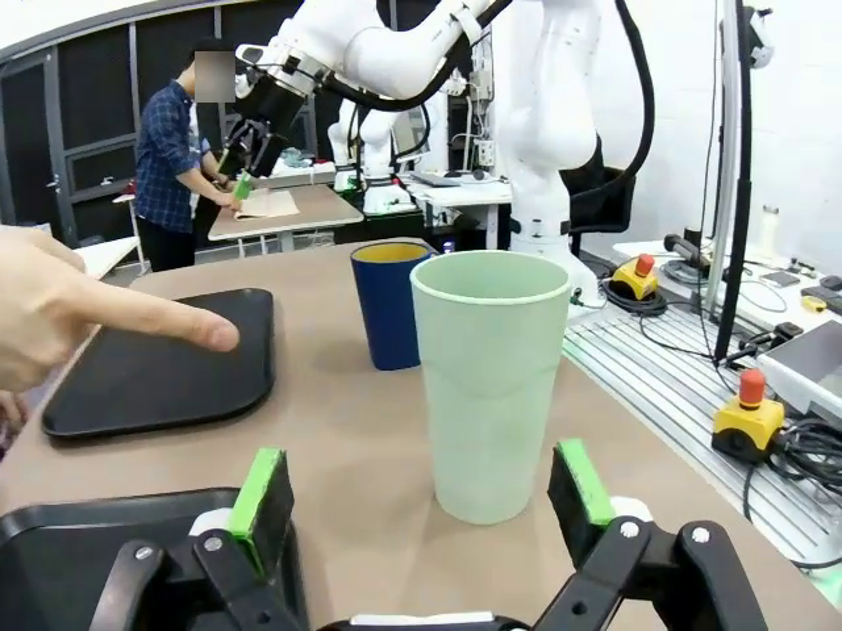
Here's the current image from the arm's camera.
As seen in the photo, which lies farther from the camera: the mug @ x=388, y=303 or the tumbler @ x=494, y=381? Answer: mug
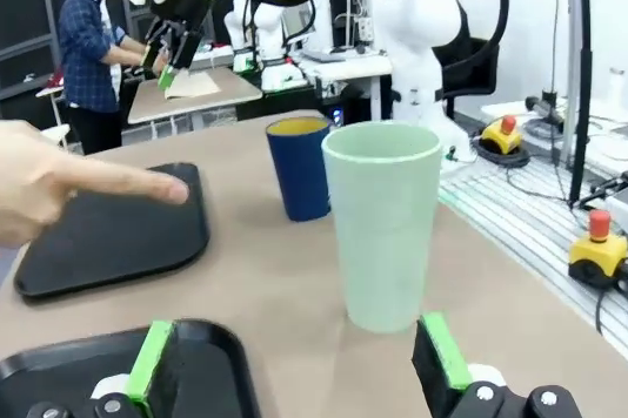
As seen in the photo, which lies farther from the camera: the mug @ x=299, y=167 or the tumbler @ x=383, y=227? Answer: mug
